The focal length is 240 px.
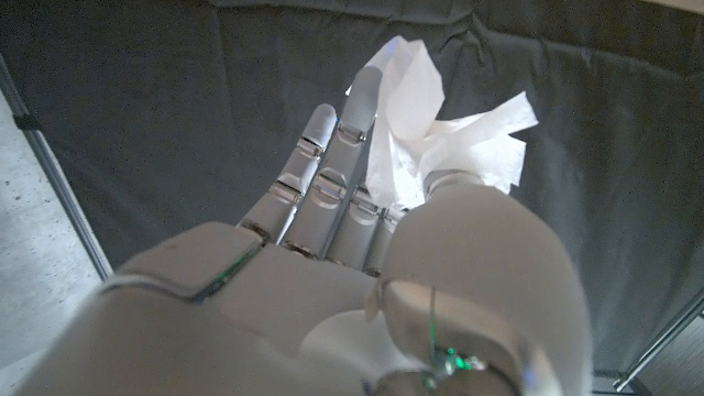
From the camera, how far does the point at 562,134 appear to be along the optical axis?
44.9 cm

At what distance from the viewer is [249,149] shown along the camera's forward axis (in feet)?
1.56

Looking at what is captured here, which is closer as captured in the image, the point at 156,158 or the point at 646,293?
the point at 156,158

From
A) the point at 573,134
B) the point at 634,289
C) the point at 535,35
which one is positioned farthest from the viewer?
the point at 634,289

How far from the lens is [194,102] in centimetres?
44.0

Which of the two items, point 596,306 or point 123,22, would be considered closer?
point 123,22

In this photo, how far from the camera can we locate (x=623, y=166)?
473 millimetres

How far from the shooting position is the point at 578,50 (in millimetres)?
394

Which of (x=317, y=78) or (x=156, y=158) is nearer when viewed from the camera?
(x=317, y=78)

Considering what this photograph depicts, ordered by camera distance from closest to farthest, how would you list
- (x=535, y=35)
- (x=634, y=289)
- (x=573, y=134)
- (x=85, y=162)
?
(x=535, y=35) → (x=573, y=134) → (x=85, y=162) → (x=634, y=289)

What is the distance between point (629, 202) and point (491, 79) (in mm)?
397

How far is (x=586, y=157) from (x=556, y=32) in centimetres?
22.5

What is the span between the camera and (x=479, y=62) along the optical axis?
399mm

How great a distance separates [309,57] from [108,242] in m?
0.63

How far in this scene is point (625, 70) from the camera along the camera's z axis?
407 mm

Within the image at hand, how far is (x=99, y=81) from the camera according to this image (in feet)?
1.41

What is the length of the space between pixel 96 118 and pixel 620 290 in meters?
1.19

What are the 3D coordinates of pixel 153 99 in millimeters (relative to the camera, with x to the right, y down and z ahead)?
(-364, -178, 439)

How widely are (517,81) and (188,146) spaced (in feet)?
1.99

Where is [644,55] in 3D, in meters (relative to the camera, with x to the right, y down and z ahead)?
(0.469, -0.227, 0.399)

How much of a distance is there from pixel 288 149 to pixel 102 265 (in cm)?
58.7

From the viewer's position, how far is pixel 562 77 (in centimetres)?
41.0

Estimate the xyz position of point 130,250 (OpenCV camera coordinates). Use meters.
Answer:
(-0.552, 0.099, 0.598)
